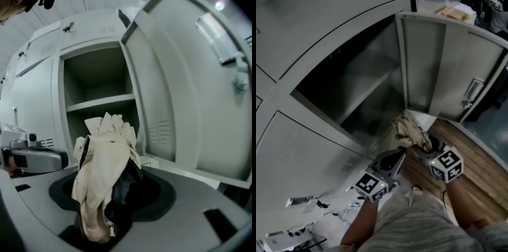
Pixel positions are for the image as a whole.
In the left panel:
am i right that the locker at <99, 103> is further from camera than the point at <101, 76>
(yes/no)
No
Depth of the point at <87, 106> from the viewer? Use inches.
9.8 inches
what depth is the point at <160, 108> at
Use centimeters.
17.6 centimeters
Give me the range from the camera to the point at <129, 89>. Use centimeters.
42.3 centimeters
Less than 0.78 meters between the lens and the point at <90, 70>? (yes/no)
Yes
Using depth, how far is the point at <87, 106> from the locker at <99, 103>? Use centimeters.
4.5 centimeters
